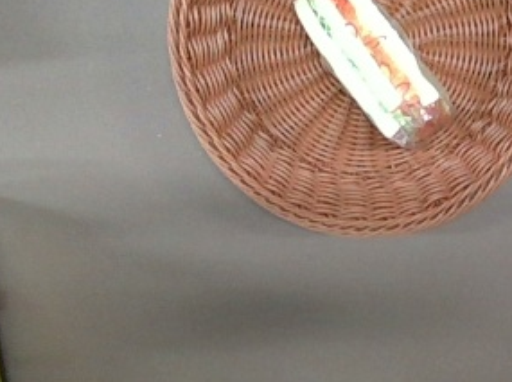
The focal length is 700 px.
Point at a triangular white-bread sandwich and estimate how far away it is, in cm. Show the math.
Position in the image: (367, 52)
Edges: (336, 77), (398, 29)
Apparent span = √((398 - 336)² + (77 - 29)²) = 78 px
Physical span ≈ 5.3 cm
Depth = focal length × physical span / apparent span = 700 × 5.3 / 78 = 47.6 cm
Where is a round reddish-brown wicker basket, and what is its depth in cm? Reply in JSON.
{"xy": [254, 128], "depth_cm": 56.6}
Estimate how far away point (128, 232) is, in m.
0.62
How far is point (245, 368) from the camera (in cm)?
66.6
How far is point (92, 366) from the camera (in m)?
0.67
